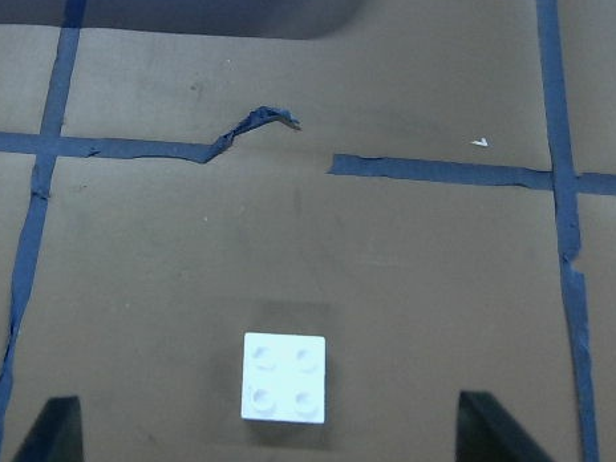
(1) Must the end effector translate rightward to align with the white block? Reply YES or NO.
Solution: YES
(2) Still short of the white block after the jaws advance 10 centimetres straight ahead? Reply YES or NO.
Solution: NO
